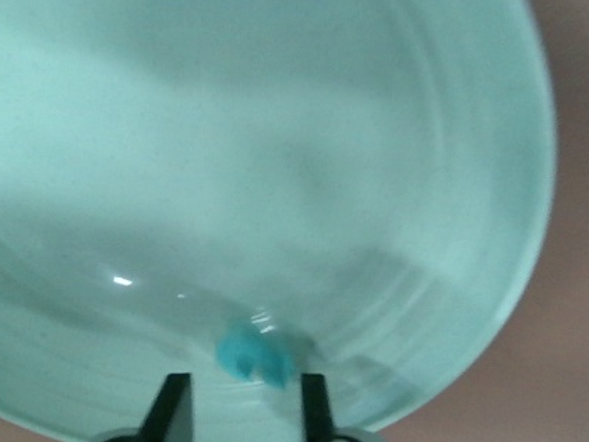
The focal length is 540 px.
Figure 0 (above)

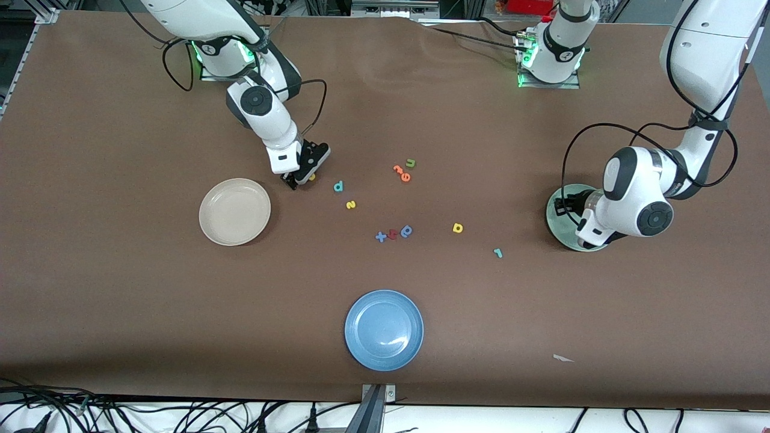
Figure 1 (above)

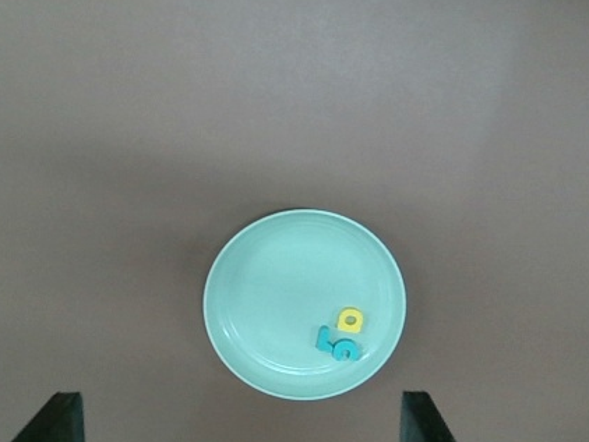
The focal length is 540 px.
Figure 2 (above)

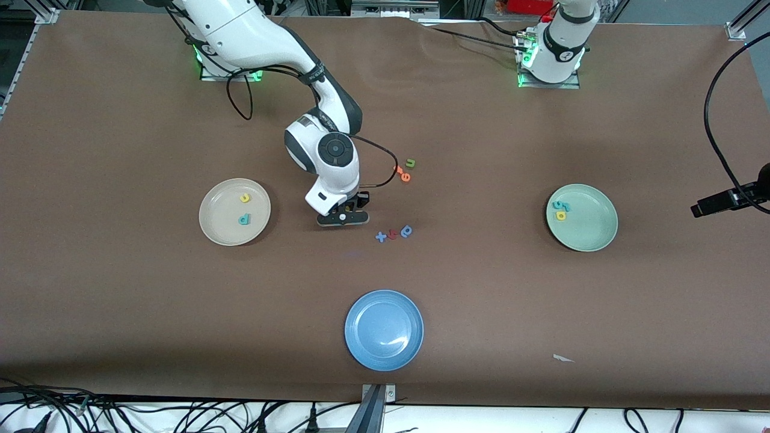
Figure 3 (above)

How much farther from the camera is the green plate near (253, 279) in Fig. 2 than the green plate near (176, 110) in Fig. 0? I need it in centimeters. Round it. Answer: 41 cm
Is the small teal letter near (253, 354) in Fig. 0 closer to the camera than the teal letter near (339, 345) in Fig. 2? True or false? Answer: true
